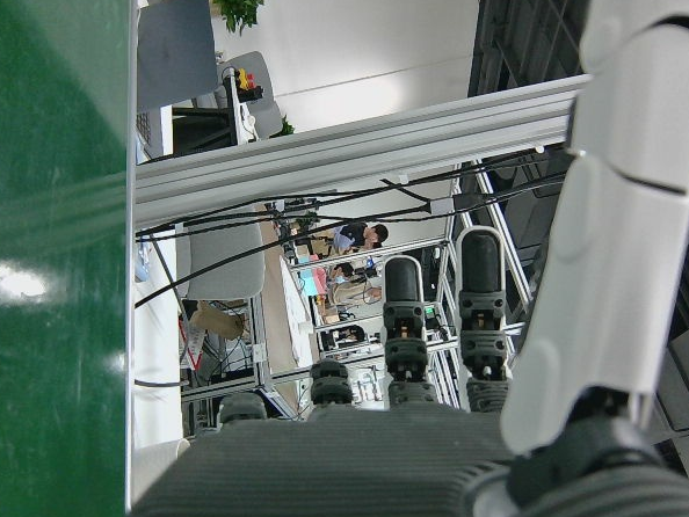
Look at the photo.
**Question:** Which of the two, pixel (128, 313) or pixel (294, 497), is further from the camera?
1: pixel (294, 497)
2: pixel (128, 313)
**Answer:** 2

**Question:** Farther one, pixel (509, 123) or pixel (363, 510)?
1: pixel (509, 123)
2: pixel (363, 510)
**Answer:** 1

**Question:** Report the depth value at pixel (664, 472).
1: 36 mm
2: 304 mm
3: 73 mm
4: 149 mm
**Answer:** 3

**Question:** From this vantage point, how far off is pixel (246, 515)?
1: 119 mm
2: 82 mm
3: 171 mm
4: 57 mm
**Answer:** 2

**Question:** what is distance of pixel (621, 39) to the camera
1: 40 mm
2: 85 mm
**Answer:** 2

